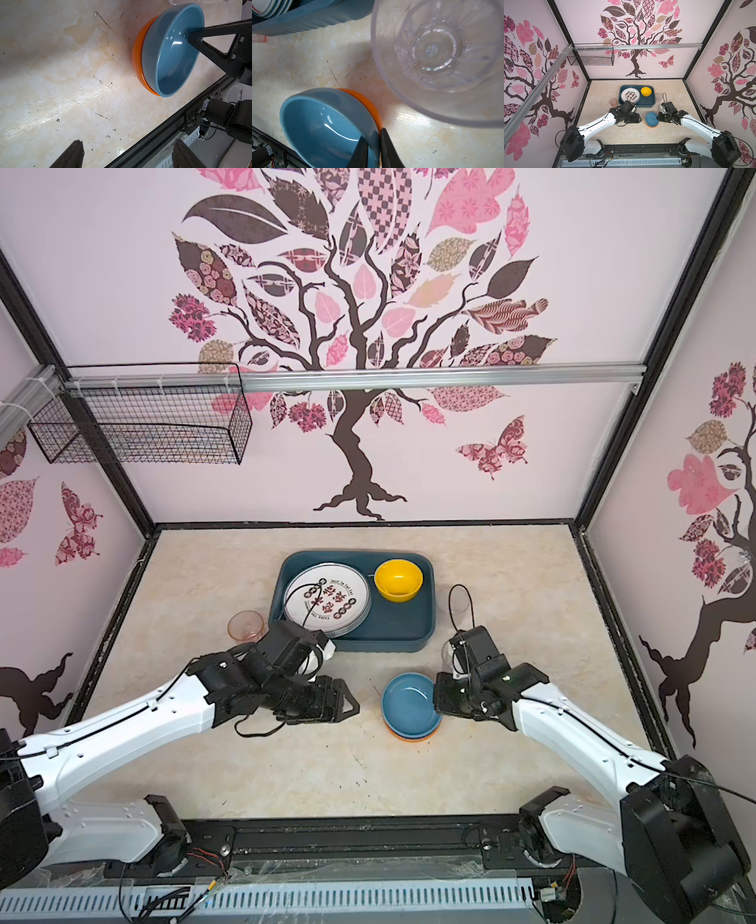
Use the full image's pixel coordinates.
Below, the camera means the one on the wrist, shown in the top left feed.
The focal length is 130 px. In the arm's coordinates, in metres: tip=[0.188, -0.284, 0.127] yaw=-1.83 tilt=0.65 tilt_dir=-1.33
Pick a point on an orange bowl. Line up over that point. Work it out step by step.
Orange bowl: at (137, 57)
Going straight down, the gripper lands at: (79, 97)
Error right in the picture ~ 0.066 m
Error up in the picture ~ 0.055 m
Picture right, in the arm's axes = (cos(yaw), sin(yaw)) = (cos(-1.83), sin(-1.83)) = (-0.256, -0.967)
Picture up, in the arm's axes = (-sin(yaw), cos(yaw)) = (0.967, -0.256)
Move = error right * picture right + error up * picture up = 0.066 * (-0.256, -0.967) + 0.055 * (0.967, -0.256) = (0.036, -0.078) m
Target = tip + move = (0.188, -0.284) + (0.036, -0.078) = (0.224, -0.362) m
Distance to move = sqrt(0.036**2 + (-0.078)**2) = 0.086 m
Lined up already (within 0.02 m)? 0.086 >= 0.02, so no
